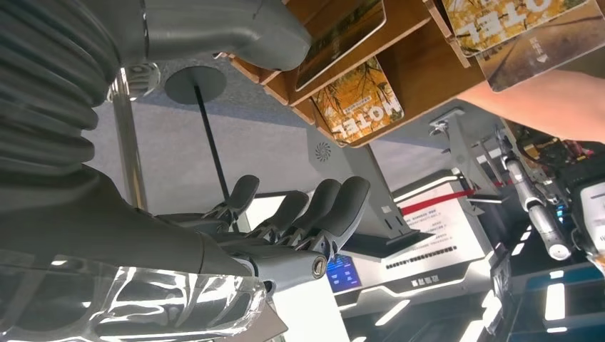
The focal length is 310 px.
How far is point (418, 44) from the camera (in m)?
0.195
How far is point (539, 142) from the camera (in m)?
1.805
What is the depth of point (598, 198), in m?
1.500
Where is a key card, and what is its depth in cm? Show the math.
Location: (361, 100)
Opposite edges: (325, 122), (391, 86)
Apparent span = √((391 - 325)² + (122 - 86)²) = 75 px
Physical span ≈ 5.0 cm
Distance from the camera = focal length × physical span / apparent span = 310 × 5.0 / 75 = 20.7 cm
